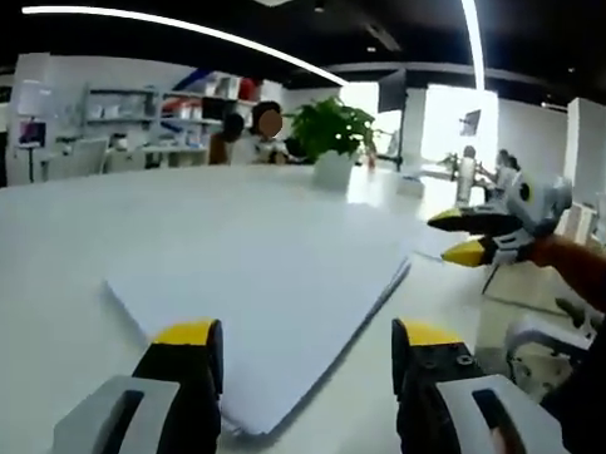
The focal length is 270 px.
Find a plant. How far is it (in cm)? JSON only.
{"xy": [329, 124], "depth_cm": 87.5}
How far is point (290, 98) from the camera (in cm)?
641.9
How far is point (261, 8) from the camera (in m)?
2.792
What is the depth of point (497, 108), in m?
4.135
